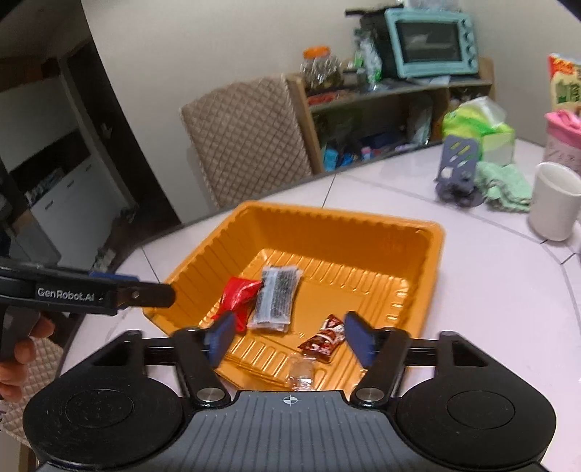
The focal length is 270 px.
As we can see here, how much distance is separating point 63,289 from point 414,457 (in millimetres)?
161

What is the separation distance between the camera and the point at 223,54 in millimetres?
935

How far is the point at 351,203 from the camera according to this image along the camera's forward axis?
433 mm

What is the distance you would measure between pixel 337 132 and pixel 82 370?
4.359 feet

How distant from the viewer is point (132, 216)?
2.607 metres

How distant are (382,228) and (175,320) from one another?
0.844 ft

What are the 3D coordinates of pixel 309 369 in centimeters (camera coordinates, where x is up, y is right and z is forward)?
(-11.2, 1.8, 24.0)

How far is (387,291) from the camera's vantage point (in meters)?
0.285

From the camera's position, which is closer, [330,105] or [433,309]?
[433,309]

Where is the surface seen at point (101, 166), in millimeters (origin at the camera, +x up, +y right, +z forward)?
(941, -2098, 2374)

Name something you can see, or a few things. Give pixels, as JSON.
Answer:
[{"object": "crinkled clear wrapper", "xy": [301, 372]}]

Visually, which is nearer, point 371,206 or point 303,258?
point 303,258

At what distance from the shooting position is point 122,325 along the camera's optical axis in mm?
365

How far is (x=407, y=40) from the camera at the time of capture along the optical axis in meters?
0.749

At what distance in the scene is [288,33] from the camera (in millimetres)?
913

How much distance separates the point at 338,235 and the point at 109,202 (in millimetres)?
3001

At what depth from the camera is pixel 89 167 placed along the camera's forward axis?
2169 mm

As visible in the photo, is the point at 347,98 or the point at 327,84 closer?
the point at 347,98
